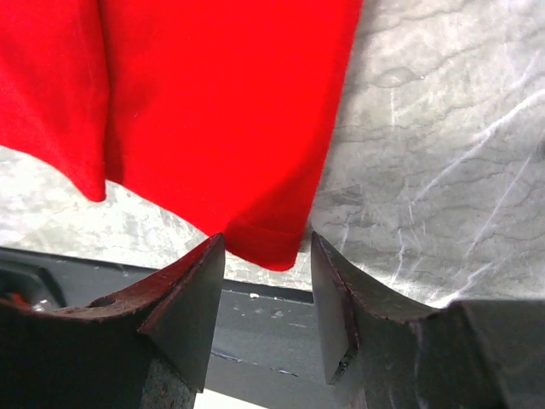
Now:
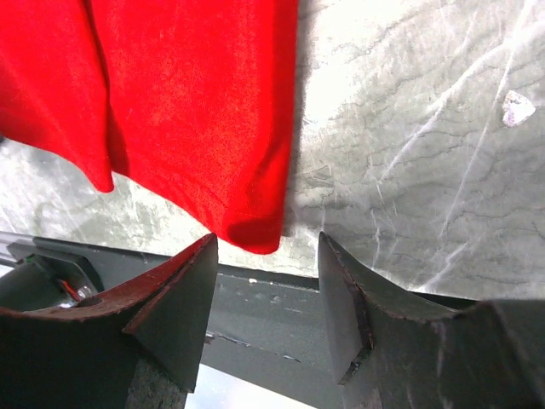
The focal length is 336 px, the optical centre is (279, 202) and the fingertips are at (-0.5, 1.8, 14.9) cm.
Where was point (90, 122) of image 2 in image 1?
[86, 125]
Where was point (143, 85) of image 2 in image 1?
[158, 89]
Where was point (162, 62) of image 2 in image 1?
[185, 66]
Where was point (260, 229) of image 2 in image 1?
[274, 243]
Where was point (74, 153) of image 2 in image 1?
[60, 157]
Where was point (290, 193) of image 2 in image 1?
[313, 210]
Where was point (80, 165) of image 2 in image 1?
[65, 170]
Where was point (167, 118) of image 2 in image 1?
[183, 125]
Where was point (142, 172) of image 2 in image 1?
[140, 180]
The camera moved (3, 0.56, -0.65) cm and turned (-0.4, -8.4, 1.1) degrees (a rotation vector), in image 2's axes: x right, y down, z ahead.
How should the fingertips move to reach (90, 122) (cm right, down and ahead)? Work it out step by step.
Match in image 1: (86, 125)
Lens distortion: small
With the camera's turn undone = (86, 125) rotated by (0.4, 8.4, -1.1) degrees = (145, 131)
Disparity in x = 145 - 90 = 55 px
Pixels from centre = 145 - 279 = -134 px
Depth = (focal length * move right - pixels from centre * move ahead) / disparity = (336 * 3 - (-134) * (-0.65)) / 55 = (1008 - 87.1) / 55 = 920.9 / 55 = 16.7 cm
Right of the camera = (x - centre x) * depth / focal length = (90 - 279) * 16.7 / 336 = -9.4 cm
Down from the camera = (y - centre y) * depth / focal length = (122 - 202) * 16.7 / 336 = -4.0 cm
Offset = (right, down, depth) - fingertips = (-9.4, -4.0, 16.7) - (-0.5, 1.8, 14.9) = (-8.9, -5.8, 1.8) cm
Between the fingers? no
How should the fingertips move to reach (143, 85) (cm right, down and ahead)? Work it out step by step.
Match in image 1: (158, 89)
Lens distortion: small
With the camera's turn undone = (158, 89) rotated by (0.4, 8.4, -1.1) degrees = (209, 93)
Disparity in x = 209 - 143 = 66 px
Pixels from centre = 209 - 279 = -70 px
Depth = (focal length * move right - pixels from centre * move ahead) / disparity = (336 * 3 - (-70) * (-0.65)) / 66 = (1008 - 45.5) / 66 = 962.5 / 66 = 14.6 cm
Right of the camera = (x - centre x) * depth / focal length = (143 - 279) * 14.6 / 336 = -5.9 cm
Down from the camera = (y - centre y) * depth / focal length = (85 - 202) * 14.6 / 336 = -5.1 cm
Offset = (right, down, depth) - fingertips = (-5.9, -5.1, 14.6) - (-0.5, 1.8, 14.9) = (-5.4, -6.9, -0.3) cm
Between the fingers? no
